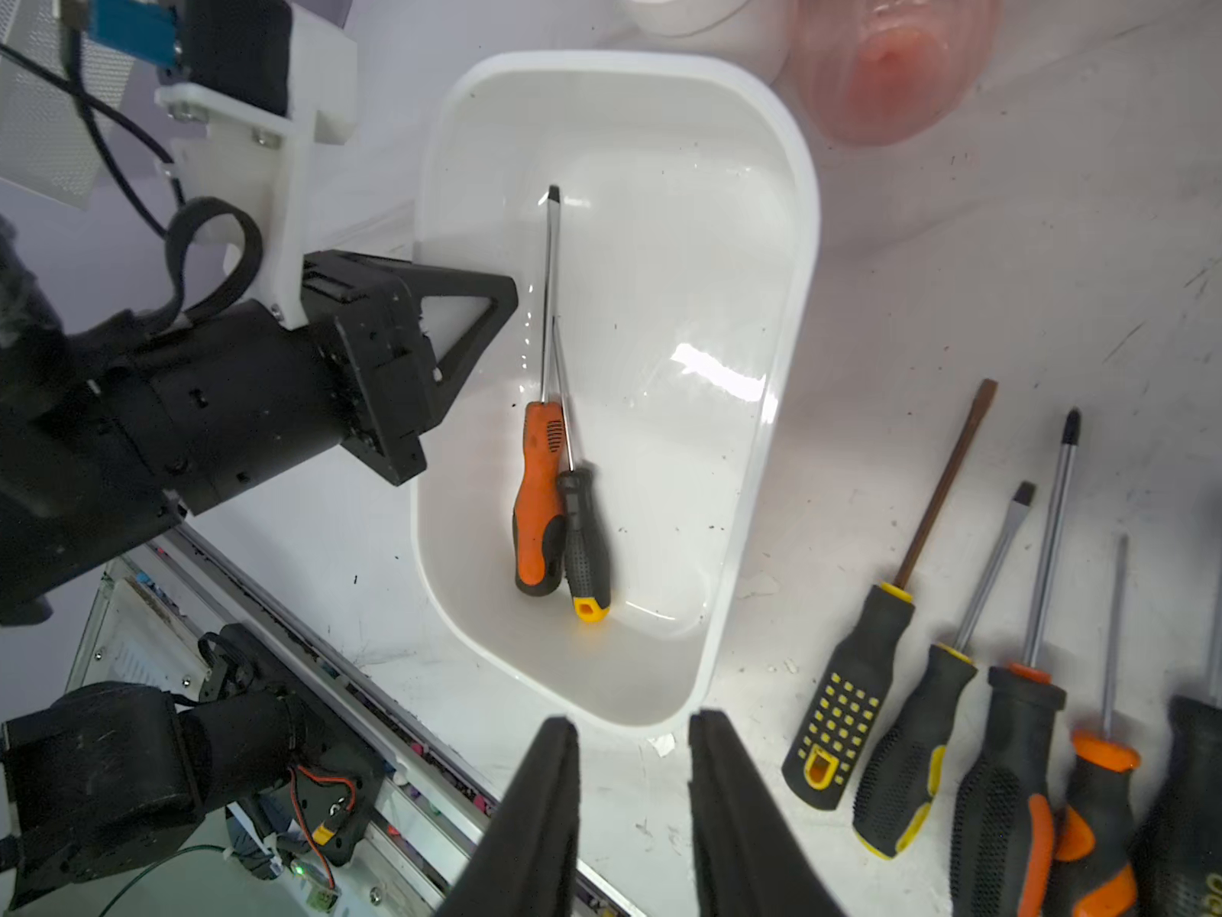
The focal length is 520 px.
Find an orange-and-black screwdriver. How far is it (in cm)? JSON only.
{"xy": [538, 523], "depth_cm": 27.4}
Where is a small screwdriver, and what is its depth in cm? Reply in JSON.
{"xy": [905, 769], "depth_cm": 20.7}
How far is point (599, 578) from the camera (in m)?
0.274
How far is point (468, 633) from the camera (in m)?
0.261
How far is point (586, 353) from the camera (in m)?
0.278
